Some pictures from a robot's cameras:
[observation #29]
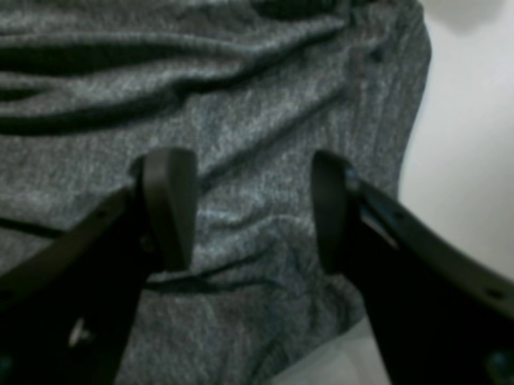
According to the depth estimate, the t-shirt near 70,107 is 6.3in from the camera.
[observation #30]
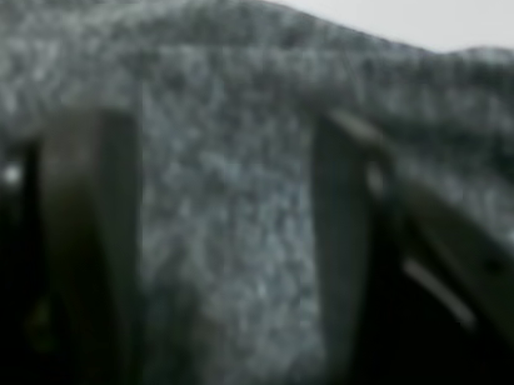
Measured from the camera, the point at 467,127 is 5.2in away.
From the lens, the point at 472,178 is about 5.3in away.
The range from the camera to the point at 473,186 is 5.3in.
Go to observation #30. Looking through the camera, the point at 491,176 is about 5.3in away.
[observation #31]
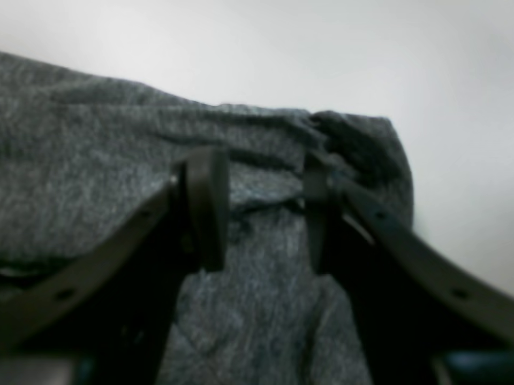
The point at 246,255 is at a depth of 5.6in.
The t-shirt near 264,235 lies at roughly 5.6in from the camera.
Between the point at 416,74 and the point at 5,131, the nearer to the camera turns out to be the point at 5,131.
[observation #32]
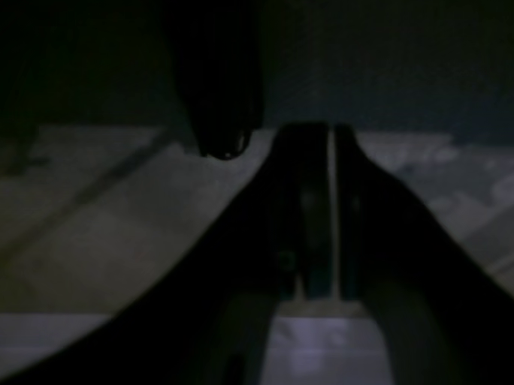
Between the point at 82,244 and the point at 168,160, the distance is 6.3in.
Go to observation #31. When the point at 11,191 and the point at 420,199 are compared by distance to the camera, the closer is the point at 11,191.
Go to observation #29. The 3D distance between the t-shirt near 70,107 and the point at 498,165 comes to 10.0in.
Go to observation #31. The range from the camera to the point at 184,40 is 7.0in.
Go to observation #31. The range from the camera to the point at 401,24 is 7.2in.
